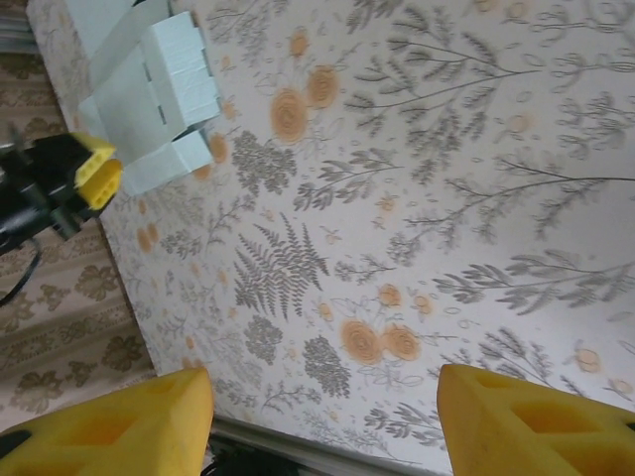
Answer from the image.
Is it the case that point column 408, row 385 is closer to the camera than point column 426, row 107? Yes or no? no
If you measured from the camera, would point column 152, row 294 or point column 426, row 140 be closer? point column 426, row 140
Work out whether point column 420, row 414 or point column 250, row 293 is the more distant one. point column 250, row 293
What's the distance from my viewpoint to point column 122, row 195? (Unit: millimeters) approx. 576 millimeters
